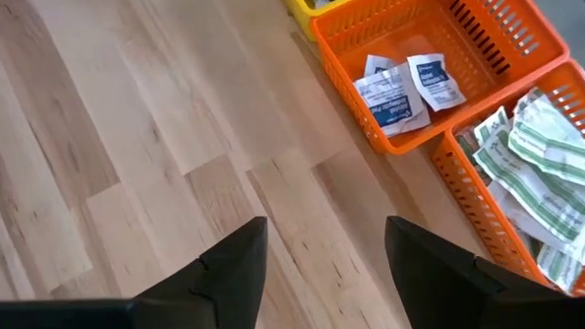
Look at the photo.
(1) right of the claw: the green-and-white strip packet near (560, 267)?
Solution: yes
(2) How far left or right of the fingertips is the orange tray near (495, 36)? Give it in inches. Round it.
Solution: 6 in right
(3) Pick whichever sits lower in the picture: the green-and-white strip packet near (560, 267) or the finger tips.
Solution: the green-and-white strip packet near (560, 267)
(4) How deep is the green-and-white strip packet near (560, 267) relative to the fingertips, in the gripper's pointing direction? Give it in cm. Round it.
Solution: approx. 8 cm
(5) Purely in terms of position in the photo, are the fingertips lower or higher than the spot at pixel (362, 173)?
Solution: lower
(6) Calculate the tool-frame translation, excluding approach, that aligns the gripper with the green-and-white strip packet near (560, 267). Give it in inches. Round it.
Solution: 6 in right, 3 in down
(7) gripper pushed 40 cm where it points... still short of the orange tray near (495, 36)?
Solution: no
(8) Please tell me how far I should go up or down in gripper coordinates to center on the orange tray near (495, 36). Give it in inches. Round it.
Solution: 3 in up
